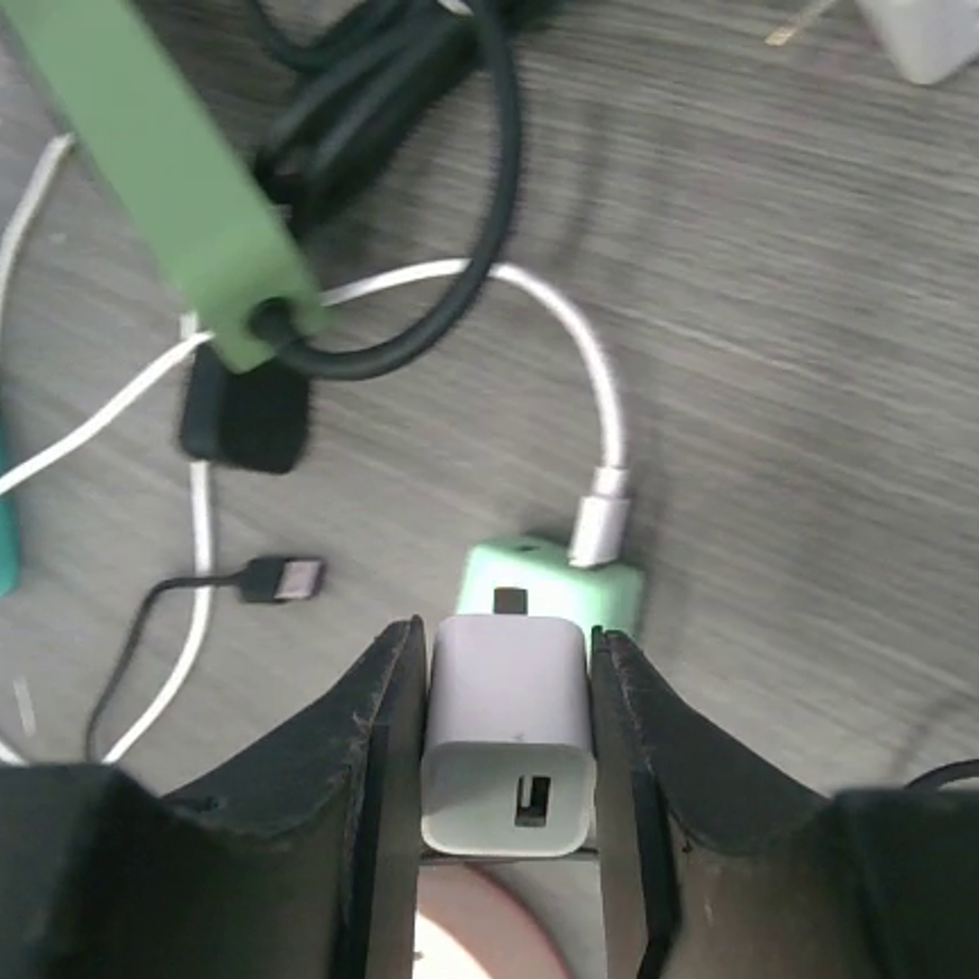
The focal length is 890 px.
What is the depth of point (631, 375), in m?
0.220
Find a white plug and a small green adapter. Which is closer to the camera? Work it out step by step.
White plug: pixel (511, 769), depth ≈ 12.6 cm
Small green adapter: pixel (590, 599), depth ≈ 20.8 cm
Comparison: 12.6 < 20.8
Answer: white plug
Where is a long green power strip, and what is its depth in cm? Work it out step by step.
Position in the image: (193, 202)
Opposite edges: (112, 190), (215, 123)
Size in the image = sqrt((215 - 112)^2 + (190 - 123)^2) = 123 px
Actual size ≈ 2.9 cm
Depth = focal length * actual size / size in the image = 890 * 2.9 / 123 = 21.0 cm
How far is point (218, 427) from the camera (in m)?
0.238
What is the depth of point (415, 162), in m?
0.241
